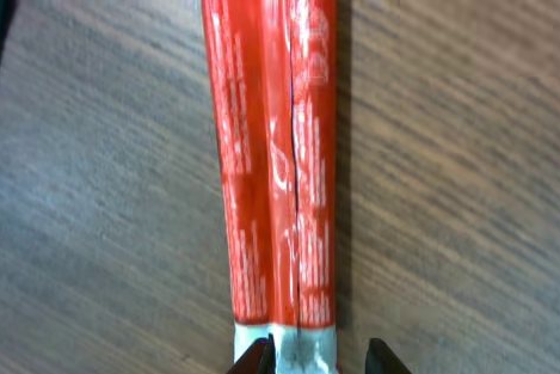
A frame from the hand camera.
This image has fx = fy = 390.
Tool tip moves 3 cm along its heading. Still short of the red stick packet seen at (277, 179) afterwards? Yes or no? No.
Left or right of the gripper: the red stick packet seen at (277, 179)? left
